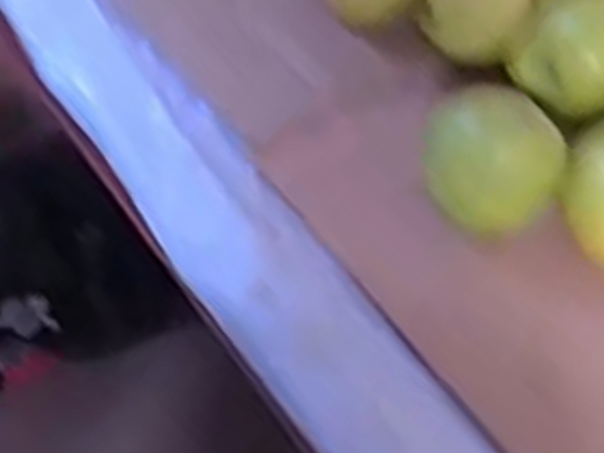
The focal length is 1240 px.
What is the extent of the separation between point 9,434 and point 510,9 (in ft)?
1.803

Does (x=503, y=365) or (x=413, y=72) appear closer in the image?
(x=503, y=365)

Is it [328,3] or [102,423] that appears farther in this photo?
[102,423]

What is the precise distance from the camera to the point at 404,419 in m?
0.475

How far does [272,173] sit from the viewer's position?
1.854 ft

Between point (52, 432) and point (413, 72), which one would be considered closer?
point (413, 72)

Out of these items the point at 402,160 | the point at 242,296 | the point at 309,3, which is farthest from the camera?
the point at 309,3

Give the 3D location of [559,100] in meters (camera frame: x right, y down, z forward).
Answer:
(0.120, -0.059, 0.584)

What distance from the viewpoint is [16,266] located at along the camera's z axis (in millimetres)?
711

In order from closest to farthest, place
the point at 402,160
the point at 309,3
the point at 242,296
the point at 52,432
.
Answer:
the point at 242,296 → the point at 402,160 → the point at 309,3 → the point at 52,432

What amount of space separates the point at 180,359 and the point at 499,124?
0.509 metres

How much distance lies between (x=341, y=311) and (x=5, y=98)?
1.729 ft

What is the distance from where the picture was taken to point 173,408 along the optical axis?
0.985m

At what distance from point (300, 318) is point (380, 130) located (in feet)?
0.391

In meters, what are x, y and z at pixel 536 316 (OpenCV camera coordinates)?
(0.098, 0.037, 0.524)

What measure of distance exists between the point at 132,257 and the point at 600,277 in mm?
328

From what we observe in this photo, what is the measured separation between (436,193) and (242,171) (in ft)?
0.289

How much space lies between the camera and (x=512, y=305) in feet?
1.727

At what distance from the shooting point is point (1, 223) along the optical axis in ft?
2.244

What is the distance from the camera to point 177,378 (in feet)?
3.225

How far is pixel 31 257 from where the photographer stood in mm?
713

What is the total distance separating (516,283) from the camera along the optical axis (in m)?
0.529

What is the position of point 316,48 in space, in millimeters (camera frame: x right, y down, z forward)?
(7, -88, 612)
